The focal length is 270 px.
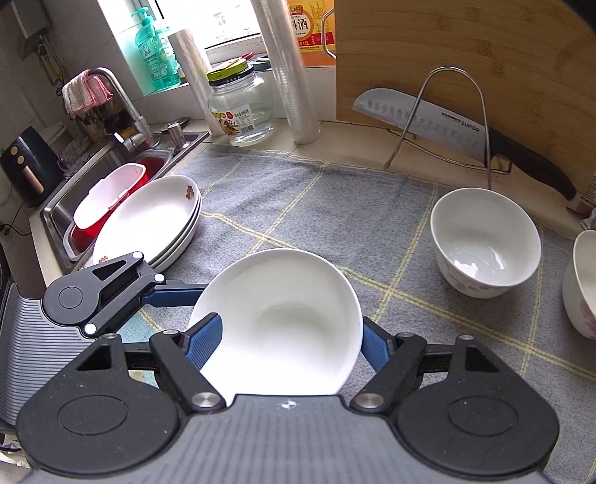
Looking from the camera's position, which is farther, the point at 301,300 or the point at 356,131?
the point at 356,131

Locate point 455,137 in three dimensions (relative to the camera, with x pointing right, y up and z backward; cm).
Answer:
(19.2, 13.5, -25.4)

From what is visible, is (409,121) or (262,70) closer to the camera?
(409,121)

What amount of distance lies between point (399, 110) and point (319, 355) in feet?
0.95

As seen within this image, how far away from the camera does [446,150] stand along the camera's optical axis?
32.6 centimetres

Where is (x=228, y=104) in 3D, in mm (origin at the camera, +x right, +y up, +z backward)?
(-100, 254, -410)

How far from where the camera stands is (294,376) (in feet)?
0.49

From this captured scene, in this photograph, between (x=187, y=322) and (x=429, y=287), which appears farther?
(x=187, y=322)

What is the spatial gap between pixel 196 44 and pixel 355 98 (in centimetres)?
32.8

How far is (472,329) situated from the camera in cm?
19.6

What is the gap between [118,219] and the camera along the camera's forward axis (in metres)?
0.37

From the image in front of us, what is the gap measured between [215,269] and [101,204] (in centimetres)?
51.5

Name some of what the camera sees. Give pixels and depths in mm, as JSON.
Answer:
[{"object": "cloth", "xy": [335, 208], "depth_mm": 319}]

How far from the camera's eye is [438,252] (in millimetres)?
201

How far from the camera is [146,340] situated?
0.27 metres

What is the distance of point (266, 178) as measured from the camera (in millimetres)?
379

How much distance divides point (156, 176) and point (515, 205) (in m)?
0.57

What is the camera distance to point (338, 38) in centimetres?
27.2
